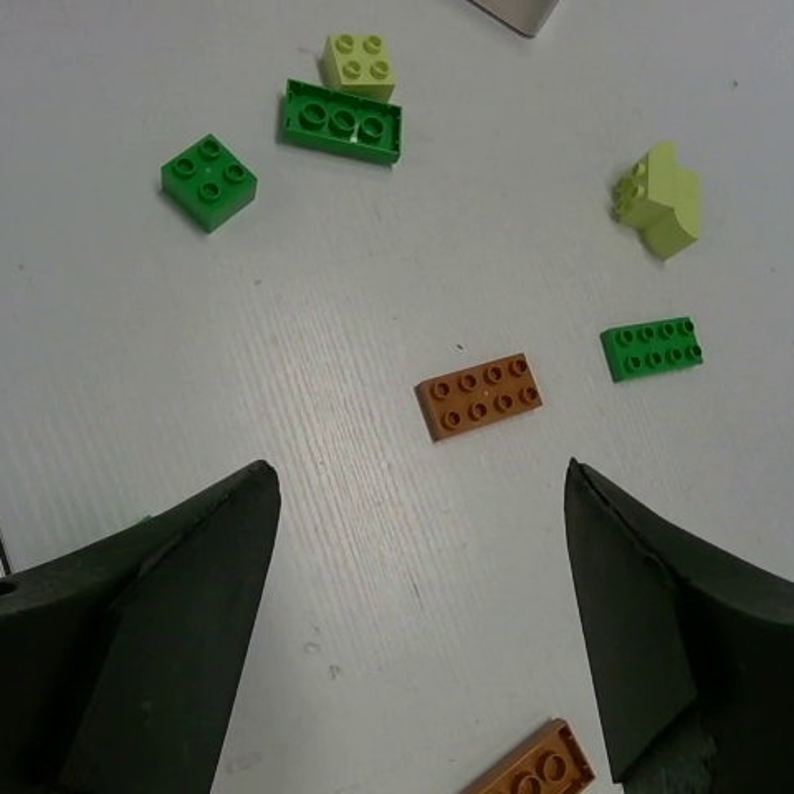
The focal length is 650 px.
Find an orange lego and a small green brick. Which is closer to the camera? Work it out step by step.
Orange lego: at (463, 401), depth ≈ 34.1 cm
Small green brick: at (650, 348), depth ≈ 39.2 cm
Depths: 34.1 < 39.2
Closer: orange lego
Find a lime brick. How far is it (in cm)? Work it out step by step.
Position in the image: (657, 194)
Opposite edges: (632, 168), (698, 234)
Span in pixels = √((698 - 632)² + (234 - 168)²) = 93 px
Actual span ≈ 5.8 cm
Distance from the camera = focal length · actual span / span in pixels = 650 · 5.8 / 93 = 40.5 cm
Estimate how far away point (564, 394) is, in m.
0.373
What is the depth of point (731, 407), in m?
0.416
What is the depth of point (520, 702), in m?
0.323
